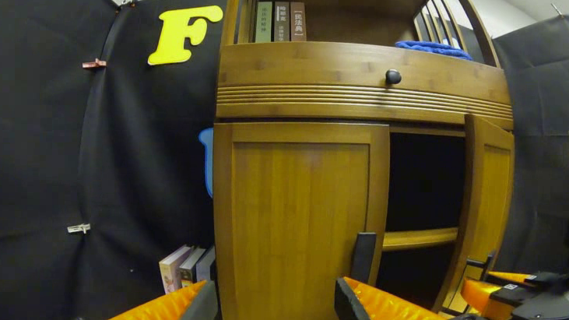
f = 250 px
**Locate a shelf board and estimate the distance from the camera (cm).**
(420, 238), 39 cm

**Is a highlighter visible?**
no

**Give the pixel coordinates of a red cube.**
not visible

